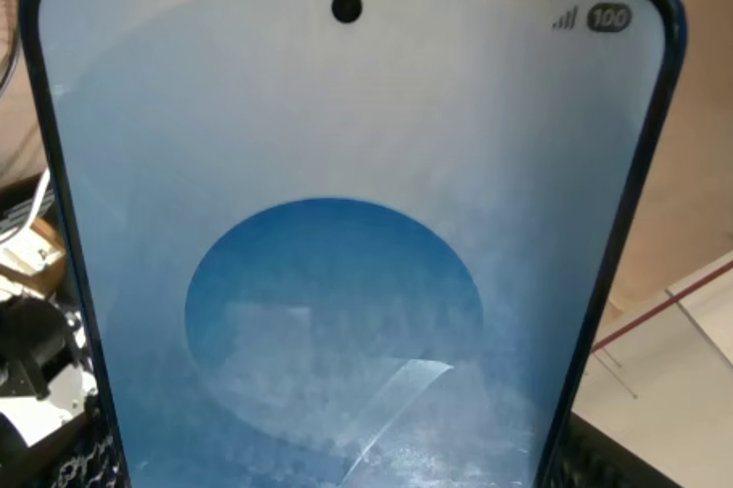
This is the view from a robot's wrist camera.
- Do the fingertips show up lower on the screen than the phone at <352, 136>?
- Yes.
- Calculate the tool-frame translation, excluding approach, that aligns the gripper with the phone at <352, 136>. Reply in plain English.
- That's 0.4 cm to the right and 5.6 cm up.
